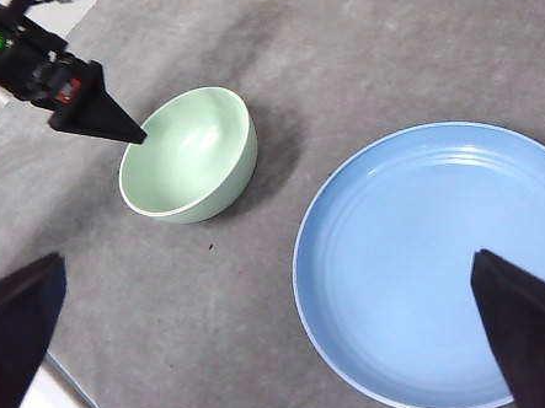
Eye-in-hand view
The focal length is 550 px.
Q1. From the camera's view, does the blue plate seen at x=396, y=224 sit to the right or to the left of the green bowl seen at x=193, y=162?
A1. right

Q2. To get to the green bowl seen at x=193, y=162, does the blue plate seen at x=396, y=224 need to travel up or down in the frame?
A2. up

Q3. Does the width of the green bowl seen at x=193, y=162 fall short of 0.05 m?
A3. No.

